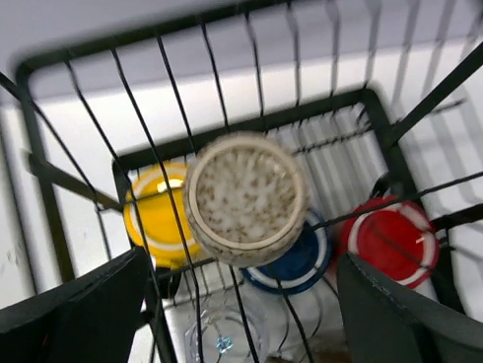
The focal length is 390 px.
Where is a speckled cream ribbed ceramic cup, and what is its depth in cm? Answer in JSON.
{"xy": [245, 190], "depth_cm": 20.0}
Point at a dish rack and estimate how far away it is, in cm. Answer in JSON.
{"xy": [423, 139], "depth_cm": 45.7}
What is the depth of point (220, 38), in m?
0.411
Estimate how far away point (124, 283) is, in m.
0.126
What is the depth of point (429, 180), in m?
0.449
